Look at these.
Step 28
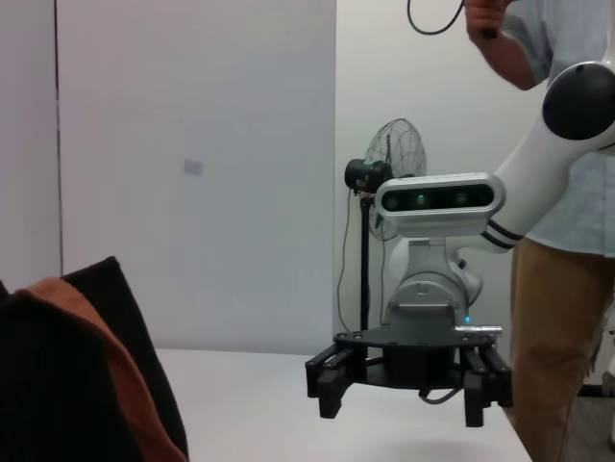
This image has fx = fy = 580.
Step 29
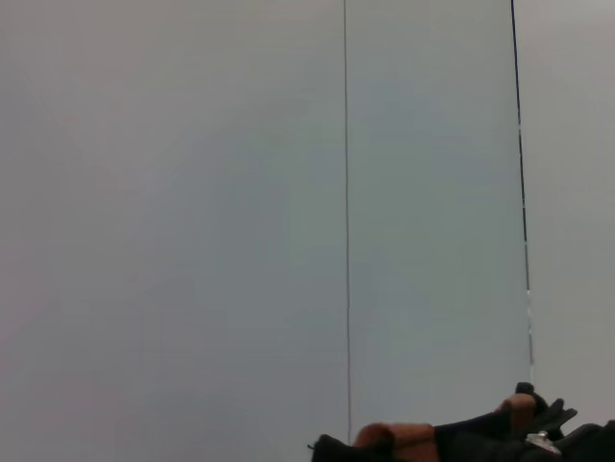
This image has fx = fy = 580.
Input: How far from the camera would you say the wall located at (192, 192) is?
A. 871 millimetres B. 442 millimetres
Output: B. 442 millimetres
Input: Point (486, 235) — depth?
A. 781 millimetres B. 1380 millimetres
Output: A. 781 millimetres
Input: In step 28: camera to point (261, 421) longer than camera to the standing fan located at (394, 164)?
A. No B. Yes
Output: A. No
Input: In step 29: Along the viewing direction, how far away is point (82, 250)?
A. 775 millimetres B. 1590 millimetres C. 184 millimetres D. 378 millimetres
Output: D. 378 millimetres
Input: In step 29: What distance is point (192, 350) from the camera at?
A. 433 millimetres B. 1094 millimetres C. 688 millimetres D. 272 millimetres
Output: A. 433 millimetres
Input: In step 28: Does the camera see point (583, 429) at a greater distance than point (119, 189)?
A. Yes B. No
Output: A. Yes
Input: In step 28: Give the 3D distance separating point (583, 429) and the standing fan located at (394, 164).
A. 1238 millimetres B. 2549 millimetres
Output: A. 1238 millimetres
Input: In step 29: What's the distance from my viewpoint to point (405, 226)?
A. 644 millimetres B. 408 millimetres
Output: A. 644 millimetres
